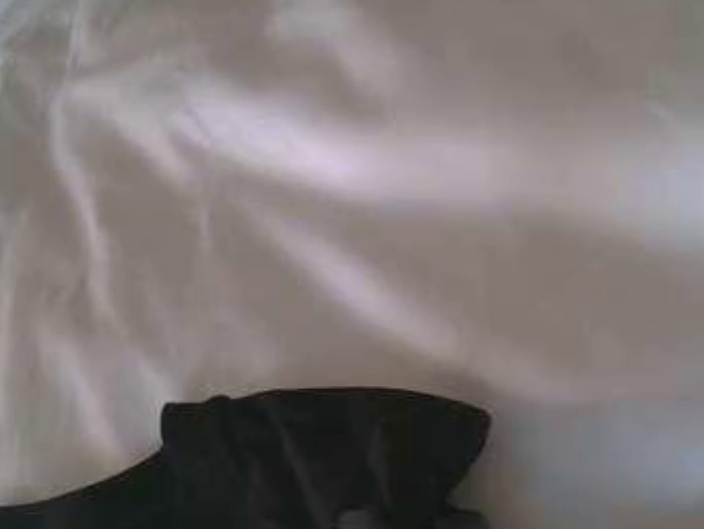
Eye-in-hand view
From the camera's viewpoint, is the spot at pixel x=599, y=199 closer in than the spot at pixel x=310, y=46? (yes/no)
yes
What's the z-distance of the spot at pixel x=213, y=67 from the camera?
Roughly 469 mm.
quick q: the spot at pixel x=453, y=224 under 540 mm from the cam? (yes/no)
yes
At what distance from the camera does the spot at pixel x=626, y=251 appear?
It's 226 mm away.
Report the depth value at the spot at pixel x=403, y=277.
Roughly 285 mm.
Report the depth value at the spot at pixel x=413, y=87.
The camera is 315 mm from the spot at pixel x=413, y=87.
